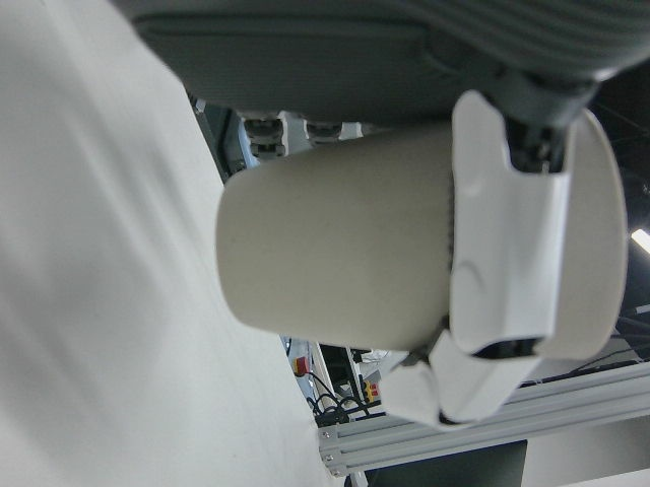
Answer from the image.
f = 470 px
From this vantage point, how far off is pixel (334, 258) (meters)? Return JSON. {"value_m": 0.112}
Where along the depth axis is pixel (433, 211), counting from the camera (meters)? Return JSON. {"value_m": 0.104}
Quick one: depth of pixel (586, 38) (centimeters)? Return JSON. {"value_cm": 6.0}
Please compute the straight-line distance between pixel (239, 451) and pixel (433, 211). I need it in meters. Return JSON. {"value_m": 0.250}
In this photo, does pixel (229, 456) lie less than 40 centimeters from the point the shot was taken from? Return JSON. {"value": true}
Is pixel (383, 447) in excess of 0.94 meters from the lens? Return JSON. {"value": false}
